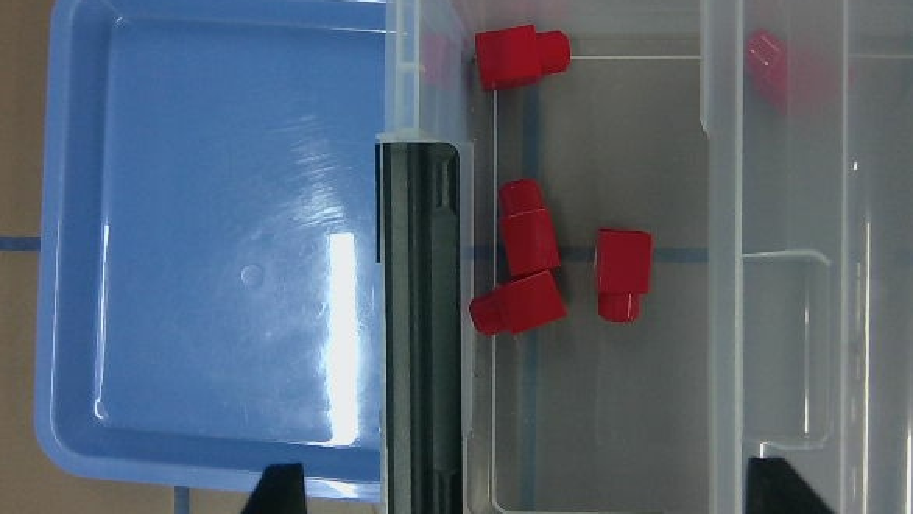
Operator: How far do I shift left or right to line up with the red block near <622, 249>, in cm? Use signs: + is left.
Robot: -8.1
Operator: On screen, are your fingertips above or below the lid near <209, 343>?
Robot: below
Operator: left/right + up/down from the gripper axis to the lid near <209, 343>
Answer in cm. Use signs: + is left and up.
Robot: +18.9, -6.6
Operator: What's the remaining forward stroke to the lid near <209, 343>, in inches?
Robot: 12.8
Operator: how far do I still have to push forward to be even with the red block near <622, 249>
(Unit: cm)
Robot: 28.4
